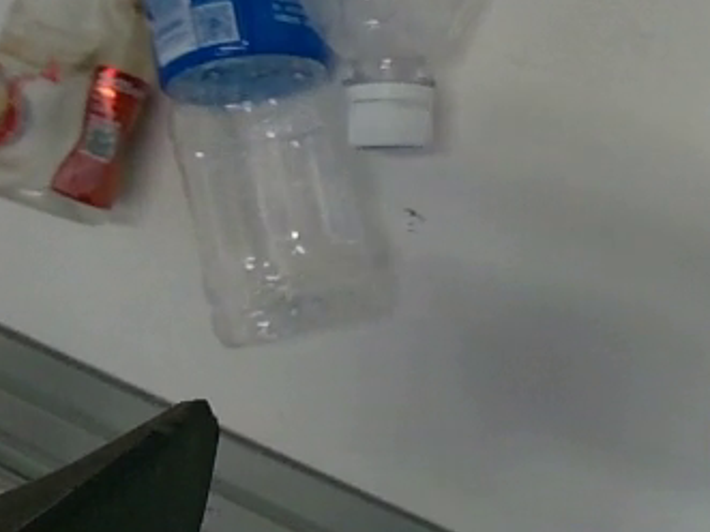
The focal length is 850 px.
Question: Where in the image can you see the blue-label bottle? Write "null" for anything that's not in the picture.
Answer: (x=239, y=93)

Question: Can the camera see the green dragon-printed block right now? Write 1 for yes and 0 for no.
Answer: 0

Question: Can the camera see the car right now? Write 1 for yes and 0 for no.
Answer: 0

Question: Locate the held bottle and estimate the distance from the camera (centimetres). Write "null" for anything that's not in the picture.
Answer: null

